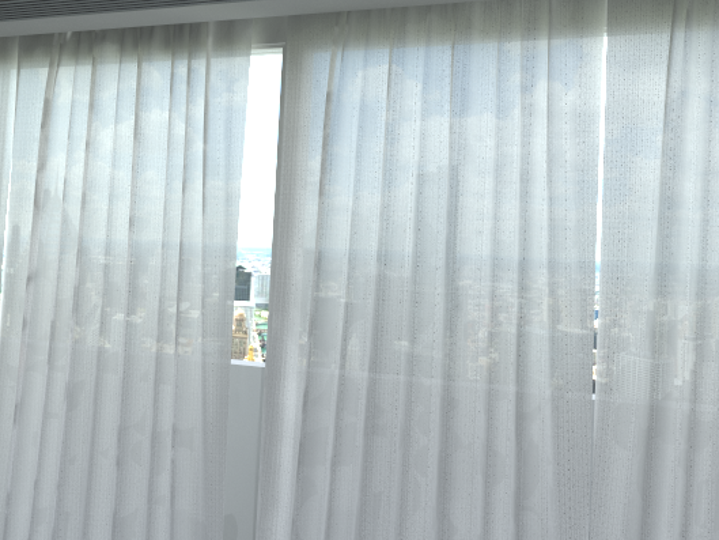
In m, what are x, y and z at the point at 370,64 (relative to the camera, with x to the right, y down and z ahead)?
(0.04, -0.70, 4.08)

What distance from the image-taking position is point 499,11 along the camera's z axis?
12.7 ft

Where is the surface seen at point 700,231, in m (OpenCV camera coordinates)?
(0.98, -0.12, 3.61)

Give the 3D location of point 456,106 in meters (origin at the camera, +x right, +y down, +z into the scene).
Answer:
(0.31, -0.53, 3.90)

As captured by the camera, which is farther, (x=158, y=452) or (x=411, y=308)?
(x=158, y=452)

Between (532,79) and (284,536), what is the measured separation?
1.74m

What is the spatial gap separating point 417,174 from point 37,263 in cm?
164

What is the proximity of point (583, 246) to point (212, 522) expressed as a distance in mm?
1648

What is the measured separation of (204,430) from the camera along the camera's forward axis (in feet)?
14.3

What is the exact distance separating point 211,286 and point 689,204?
168 cm

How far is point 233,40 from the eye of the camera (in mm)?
4363

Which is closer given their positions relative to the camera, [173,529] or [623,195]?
[623,195]

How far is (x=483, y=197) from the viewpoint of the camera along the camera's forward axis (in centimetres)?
394

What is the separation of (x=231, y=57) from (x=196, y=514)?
5.48ft

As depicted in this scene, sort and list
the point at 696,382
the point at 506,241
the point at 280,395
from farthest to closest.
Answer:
1. the point at 280,395
2. the point at 506,241
3. the point at 696,382

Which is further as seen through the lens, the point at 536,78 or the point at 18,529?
the point at 18,529

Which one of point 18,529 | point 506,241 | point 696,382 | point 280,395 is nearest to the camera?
point 696,382

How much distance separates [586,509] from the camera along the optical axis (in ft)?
12.2

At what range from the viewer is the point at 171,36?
4509mm

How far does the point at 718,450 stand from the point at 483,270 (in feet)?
2.85

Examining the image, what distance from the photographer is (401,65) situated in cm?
400

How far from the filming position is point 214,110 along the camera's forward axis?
4389mm

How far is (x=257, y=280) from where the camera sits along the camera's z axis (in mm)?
4406
